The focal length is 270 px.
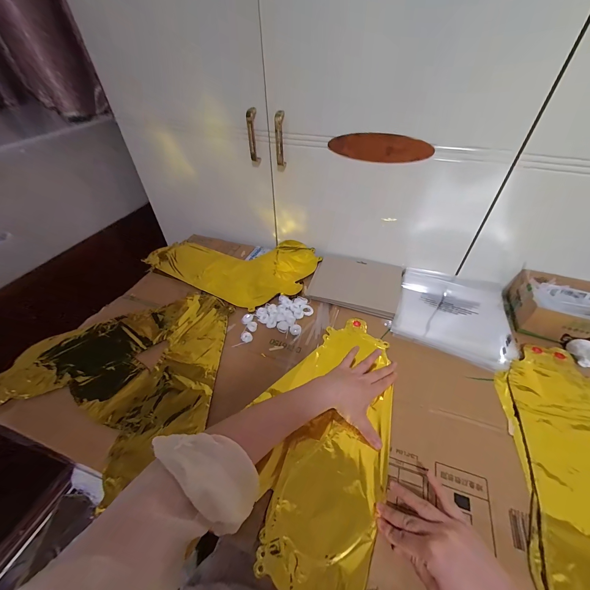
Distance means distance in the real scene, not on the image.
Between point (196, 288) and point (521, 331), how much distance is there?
2.269ft

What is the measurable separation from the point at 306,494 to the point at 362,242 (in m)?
0.531

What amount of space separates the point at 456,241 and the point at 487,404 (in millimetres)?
342

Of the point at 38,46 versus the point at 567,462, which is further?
the point at 38,46

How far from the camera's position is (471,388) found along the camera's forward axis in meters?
0.461

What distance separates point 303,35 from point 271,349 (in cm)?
58.6

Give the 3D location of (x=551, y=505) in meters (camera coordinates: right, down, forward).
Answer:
(0.324, 0.266, 0.345)

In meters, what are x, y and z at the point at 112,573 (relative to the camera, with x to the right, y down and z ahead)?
(-0.141, 0.216, 0.211)

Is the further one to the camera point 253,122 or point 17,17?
point 17,17

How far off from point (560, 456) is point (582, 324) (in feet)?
0.837

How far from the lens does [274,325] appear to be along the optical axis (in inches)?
21.80

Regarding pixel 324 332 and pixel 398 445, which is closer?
pixel 398 445

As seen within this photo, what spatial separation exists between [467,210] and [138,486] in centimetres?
68.9

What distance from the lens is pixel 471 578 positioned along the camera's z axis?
0.861 feet

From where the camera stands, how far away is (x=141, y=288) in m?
0.655

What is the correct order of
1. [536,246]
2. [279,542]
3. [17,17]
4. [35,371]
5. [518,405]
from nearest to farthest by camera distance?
[279,542]
[518,405]
[35,371]
[536,246]
[17,17]

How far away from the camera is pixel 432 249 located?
2.088ft

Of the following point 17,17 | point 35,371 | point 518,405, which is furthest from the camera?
point 17,17

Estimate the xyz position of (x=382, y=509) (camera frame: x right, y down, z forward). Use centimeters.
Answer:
(11.2, 27.2, 34.6)

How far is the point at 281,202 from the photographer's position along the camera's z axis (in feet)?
2.245

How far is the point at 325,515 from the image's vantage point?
1.132 ft

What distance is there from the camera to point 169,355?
1.665 feet

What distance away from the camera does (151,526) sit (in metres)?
0.242
